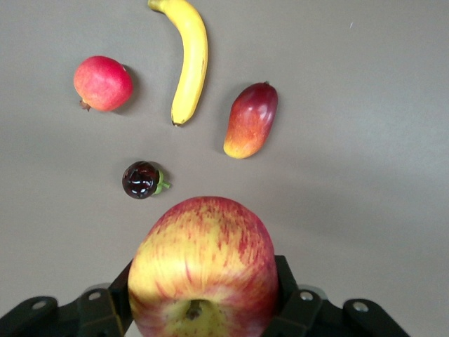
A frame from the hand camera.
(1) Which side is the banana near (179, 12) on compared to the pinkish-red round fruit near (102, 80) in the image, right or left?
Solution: right
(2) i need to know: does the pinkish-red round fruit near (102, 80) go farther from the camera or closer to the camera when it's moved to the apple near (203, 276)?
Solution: closer
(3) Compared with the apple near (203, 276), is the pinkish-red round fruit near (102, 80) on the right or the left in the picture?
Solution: left
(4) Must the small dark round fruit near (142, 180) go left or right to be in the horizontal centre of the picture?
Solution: right
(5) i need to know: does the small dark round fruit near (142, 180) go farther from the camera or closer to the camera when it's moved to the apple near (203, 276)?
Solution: closer
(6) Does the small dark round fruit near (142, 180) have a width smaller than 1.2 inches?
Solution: nope
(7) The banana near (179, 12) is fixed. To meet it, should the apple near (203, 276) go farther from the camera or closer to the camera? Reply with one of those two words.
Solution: farther
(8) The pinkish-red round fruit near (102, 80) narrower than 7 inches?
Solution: yep
